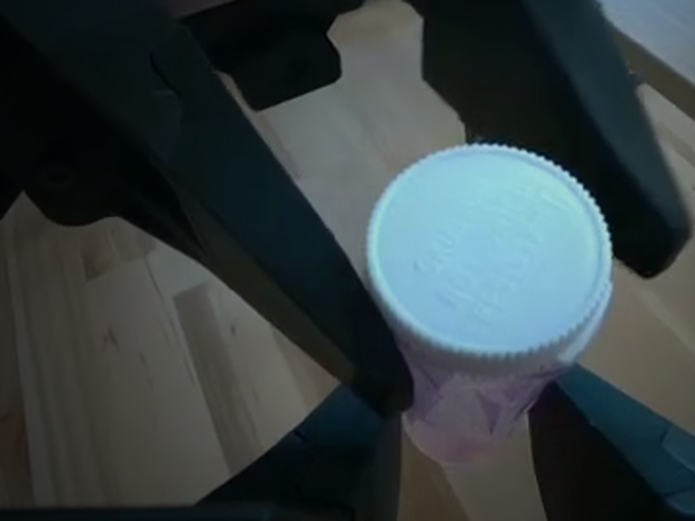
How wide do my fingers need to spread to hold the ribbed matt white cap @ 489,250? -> ~2.6 cm
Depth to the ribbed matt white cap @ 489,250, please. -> ~6.8 cm
